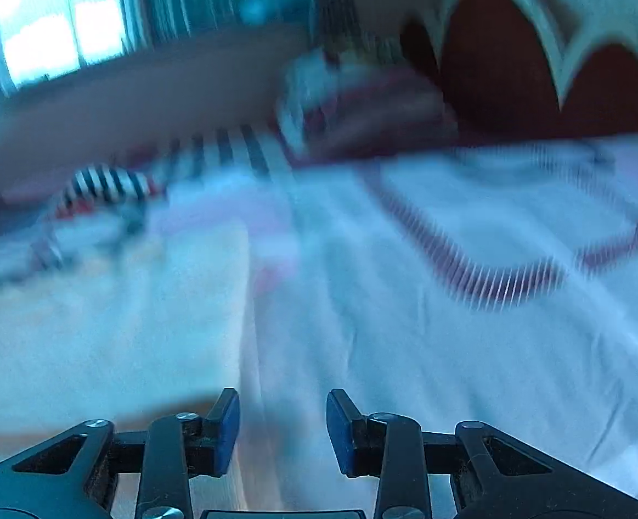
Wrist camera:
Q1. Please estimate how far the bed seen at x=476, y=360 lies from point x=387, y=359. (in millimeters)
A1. I'd say 46 mm.

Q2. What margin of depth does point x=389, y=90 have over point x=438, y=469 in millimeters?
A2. Point x=389, y=90 is 1108 mm farther back.

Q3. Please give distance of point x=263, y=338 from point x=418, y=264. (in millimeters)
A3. I get 117 mm.

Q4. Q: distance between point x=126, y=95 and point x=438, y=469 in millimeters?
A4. Looks like 1924 mm.

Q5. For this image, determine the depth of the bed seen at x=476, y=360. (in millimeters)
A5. The bed seen at x=476, y=360 sits about 194 mm away.

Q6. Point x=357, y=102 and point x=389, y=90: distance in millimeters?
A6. Around 110 mm.

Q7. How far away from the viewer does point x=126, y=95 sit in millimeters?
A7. Looks like 1598 mm.

